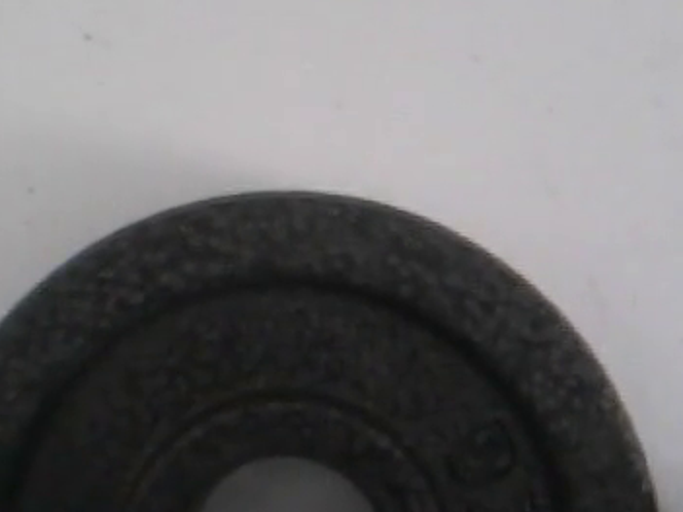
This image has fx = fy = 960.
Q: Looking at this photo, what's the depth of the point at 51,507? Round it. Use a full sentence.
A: Relative to the camera, the point at 51,507 sits at a depth of 11 centimeters.
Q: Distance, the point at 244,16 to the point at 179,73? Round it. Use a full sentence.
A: The 3D distance between the point at 244,16 and the point at 179,73 comes to 1 centimeter.
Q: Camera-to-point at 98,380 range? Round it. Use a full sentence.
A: The camera is separated from the point at 98,380 by 11 centimeters.
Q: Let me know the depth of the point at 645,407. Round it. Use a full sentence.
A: In camera coordinates, the point at 645,407 has a depth of 13 centimeters.
